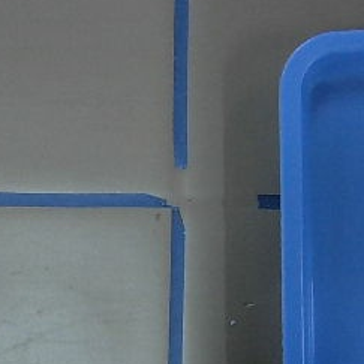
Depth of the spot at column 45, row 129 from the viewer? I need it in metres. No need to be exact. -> 0.51 m
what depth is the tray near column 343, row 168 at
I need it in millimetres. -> 504 mm
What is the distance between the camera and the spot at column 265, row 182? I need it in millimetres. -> 507 mm
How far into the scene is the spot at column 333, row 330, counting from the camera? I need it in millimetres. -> 499 mm
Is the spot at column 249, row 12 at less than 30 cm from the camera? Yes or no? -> No
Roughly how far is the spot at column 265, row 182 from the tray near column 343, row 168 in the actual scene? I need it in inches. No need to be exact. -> 2 in
